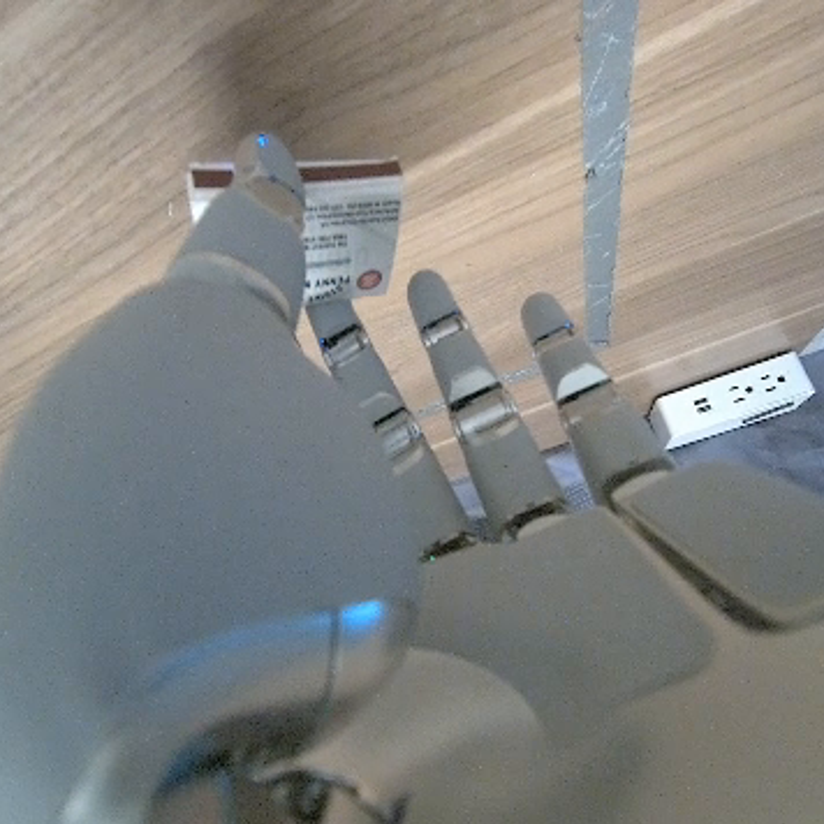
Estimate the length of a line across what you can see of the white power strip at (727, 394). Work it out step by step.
Real size ≈ 5.7 cm
Opposite edges: (721, 375), (739, 427)
Apparent size = √((739 − 721)² + (427 − 375)²) = 55 px
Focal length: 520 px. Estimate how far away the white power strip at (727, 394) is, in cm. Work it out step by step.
Depth = focal length × real size / apparent size = 520 × 5.7 / 55 = 53.9 cm
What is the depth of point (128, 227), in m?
0.201
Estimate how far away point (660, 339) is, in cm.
42.9
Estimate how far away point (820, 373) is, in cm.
56.8
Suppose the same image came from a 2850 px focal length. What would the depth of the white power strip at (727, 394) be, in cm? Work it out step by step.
Depth = focal length × real size / apparent size = 2850 × 5.7 / 55 = 295.4 cm
